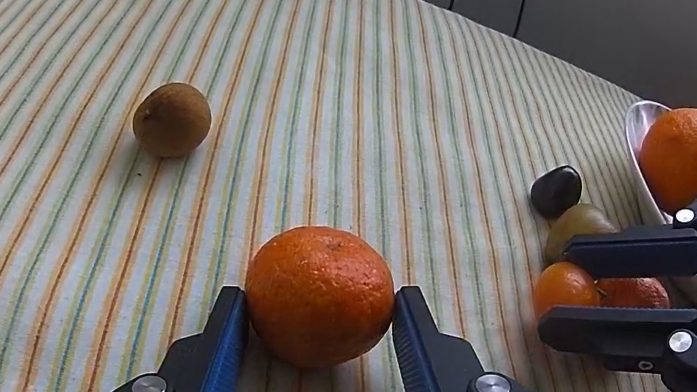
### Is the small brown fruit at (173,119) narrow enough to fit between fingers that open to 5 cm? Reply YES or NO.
YES

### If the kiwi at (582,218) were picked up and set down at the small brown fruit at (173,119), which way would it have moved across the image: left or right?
Left

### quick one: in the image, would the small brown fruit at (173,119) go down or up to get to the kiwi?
Down

